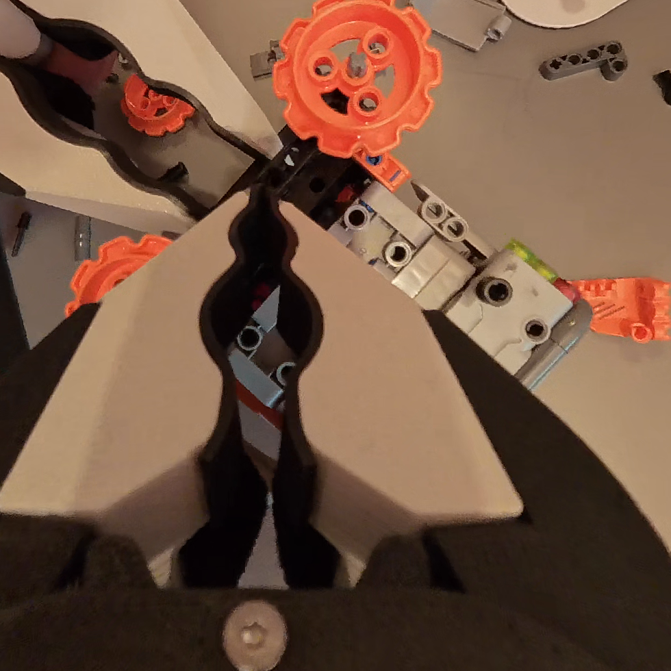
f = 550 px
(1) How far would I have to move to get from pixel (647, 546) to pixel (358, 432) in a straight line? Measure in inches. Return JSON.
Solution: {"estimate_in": 1.3}
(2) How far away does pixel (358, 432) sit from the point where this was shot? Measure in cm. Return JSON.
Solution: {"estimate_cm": 7.7}
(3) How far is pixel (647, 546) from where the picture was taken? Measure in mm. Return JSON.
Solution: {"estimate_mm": 70}
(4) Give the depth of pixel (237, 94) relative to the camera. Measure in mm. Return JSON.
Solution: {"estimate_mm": 146}
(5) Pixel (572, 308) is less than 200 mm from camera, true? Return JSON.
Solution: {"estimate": true}
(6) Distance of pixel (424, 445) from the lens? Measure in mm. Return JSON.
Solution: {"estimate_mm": 77}
